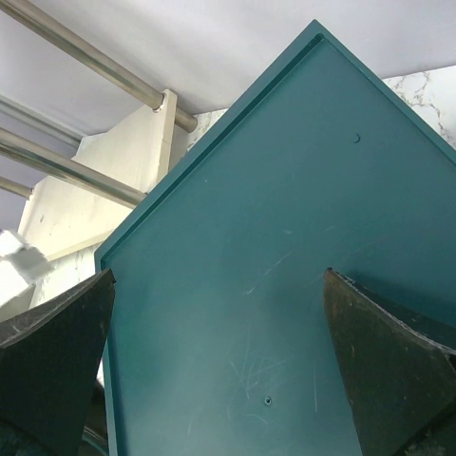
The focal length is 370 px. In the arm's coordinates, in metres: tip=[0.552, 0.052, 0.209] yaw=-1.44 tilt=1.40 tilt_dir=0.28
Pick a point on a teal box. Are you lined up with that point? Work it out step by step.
Teal box: pixel (300, 238)
Spot straight below the gripper: (269, 299)
Gap right in the picture ~ 0.019 m
Gap up in the picture ~ 0.025 m
Picture right, in the arm's axes = (cos(yaw), sin(yaw)) = (cos(-1.44), sin(-1.44)) = (0.130, -0.991)
Picture up, in the arm's axes = (-sin(yaw), cos(yaw)) = (0.991, 0.130)
Move = gap right * picture right + gap up * picture up = 0.019 * (0.130, -0.991) + 0.025 * (0.991, 0.130) = (0.027, -0.016) m
New position = tip + move = (0.552, 0.052) + (0.027, -0.016) = (0.579, 0.036) m
Length of the move = sqrt(0.027**2 + (-0.016)**2) = 0.031 m
Lined up (within 0.02 m)? 0.031 >= 0.02, so no
